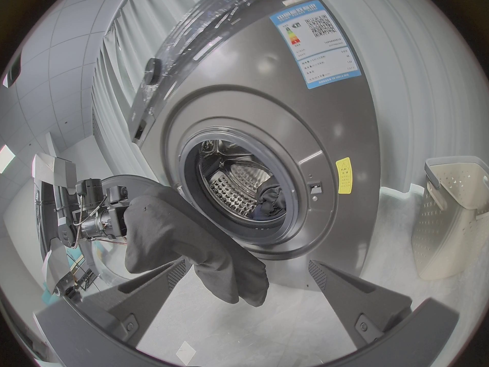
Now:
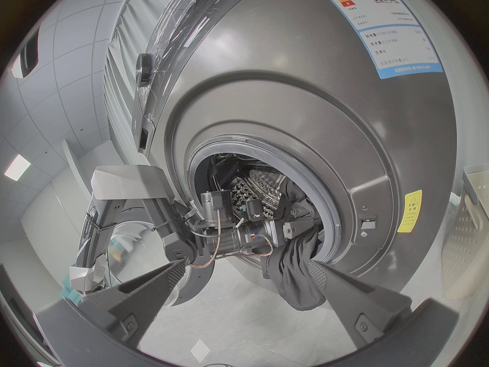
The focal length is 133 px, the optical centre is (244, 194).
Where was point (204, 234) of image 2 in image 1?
moved
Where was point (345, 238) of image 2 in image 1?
[302, 205]
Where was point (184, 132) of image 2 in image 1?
[180, 124]
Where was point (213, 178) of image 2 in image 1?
[199, 167]
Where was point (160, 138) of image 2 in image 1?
[157, 128]
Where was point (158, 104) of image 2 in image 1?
[161, 100]
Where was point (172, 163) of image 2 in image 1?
[165, 152]
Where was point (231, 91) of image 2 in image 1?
[219, 97]
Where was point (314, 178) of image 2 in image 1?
[272, 155]
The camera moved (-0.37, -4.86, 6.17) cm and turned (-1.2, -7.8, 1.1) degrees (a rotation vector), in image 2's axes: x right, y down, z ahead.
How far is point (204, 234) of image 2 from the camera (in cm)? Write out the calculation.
In image 1: it moved, so can't triangulate
Depth ≈ 23.0 cm
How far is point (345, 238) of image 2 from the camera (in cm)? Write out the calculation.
In image 1: (302, 205)
Lens distortion: too large to triangulate
Depth ≈ 14.8 cm
